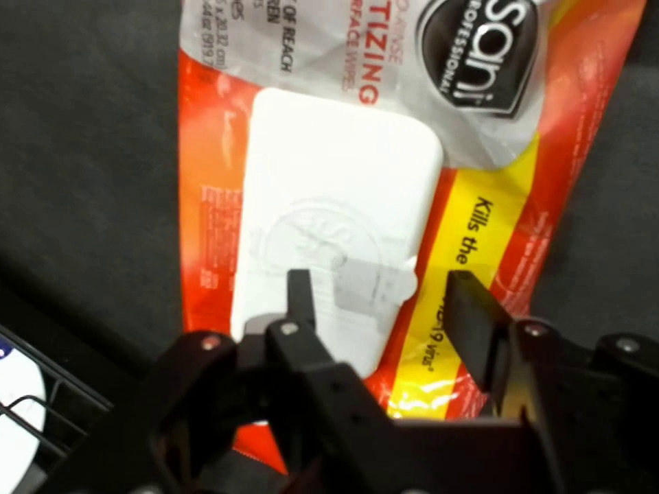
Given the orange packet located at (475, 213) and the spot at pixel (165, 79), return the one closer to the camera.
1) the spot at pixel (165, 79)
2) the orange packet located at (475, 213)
2)
